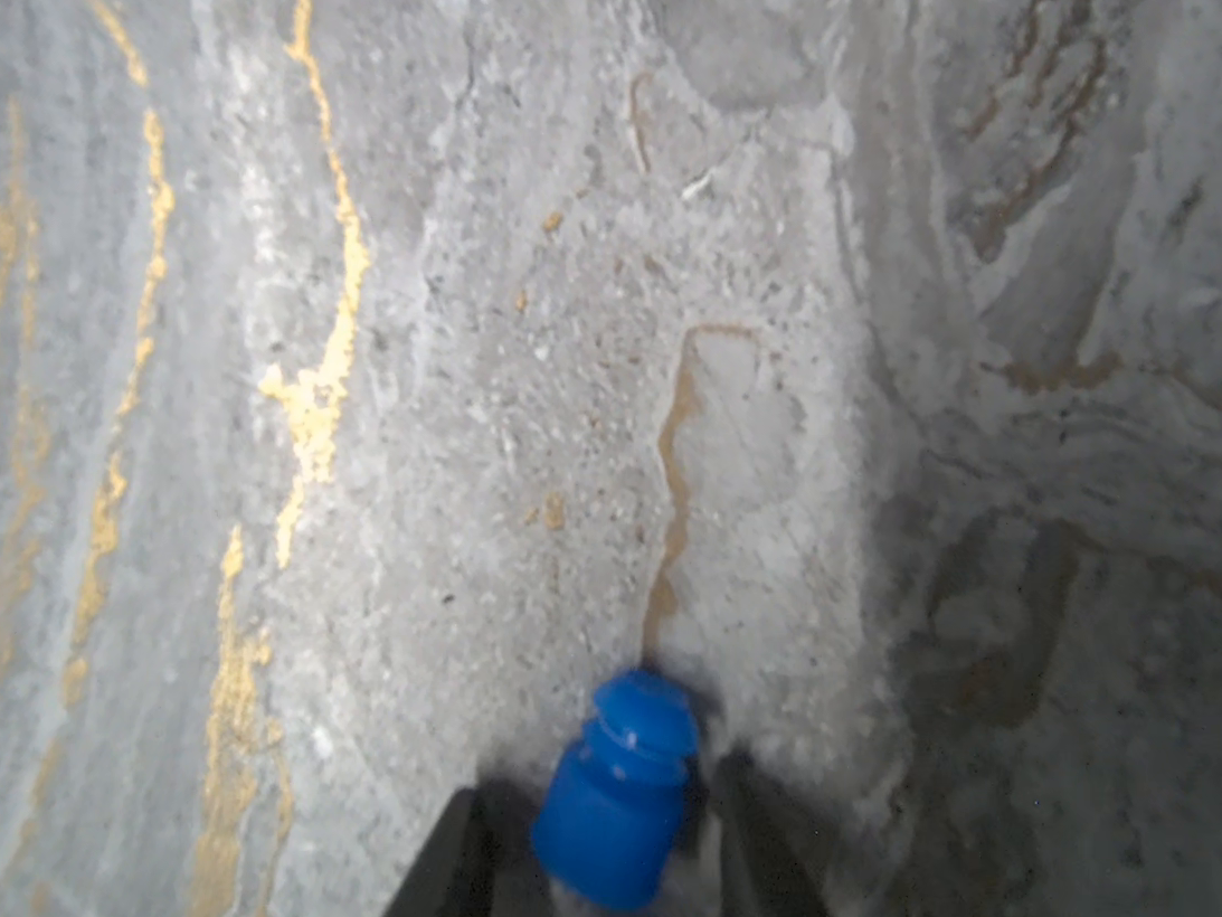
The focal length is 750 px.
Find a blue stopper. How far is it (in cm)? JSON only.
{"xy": [614, 804], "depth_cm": 8.5}
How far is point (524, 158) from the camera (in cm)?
8.8
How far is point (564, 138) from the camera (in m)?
0.088
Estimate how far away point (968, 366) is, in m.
0.091
